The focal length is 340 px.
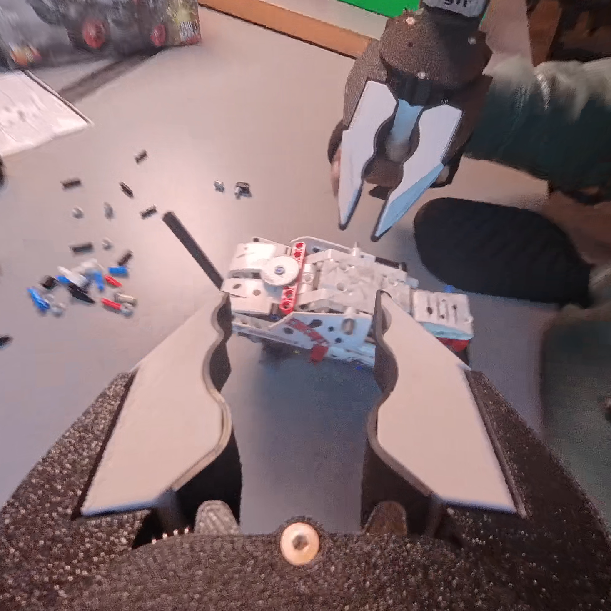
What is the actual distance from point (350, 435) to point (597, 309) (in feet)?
0.752

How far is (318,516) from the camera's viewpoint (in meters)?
0.199

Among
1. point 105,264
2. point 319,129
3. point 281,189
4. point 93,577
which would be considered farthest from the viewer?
point 319,129

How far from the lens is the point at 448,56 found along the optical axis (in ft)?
0.776

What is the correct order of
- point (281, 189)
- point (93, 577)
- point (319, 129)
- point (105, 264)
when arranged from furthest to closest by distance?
point (319, 129) > point (281, 189) > point (105, 264) > point (93, 577)

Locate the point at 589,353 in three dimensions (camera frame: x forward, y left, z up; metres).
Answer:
(0.247, -0.214, -0.038)

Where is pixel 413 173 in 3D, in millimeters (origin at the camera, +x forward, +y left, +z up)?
(224, -70, 84)

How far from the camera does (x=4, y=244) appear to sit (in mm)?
282

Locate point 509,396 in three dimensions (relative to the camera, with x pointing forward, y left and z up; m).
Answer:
(0.271, -0.170, -0.077)

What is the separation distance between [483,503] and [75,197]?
0.389 m

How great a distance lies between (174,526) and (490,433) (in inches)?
2.71

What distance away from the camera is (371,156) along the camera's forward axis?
0.228m

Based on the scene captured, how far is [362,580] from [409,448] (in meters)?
0.030

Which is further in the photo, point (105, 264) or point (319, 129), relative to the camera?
point (319, 129)

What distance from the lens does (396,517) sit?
2.20 inches

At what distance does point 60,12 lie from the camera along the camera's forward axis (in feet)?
1.394

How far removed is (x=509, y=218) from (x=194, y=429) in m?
0.418

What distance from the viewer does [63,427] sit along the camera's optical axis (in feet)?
0.679

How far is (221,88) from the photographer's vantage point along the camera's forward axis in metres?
0.488

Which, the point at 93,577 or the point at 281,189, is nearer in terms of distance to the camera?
the point at 93,577

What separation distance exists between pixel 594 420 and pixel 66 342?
37.0 cm

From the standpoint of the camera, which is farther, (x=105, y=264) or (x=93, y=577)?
(x=105, y=264)

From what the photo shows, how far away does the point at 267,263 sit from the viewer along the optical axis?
0.654 feet
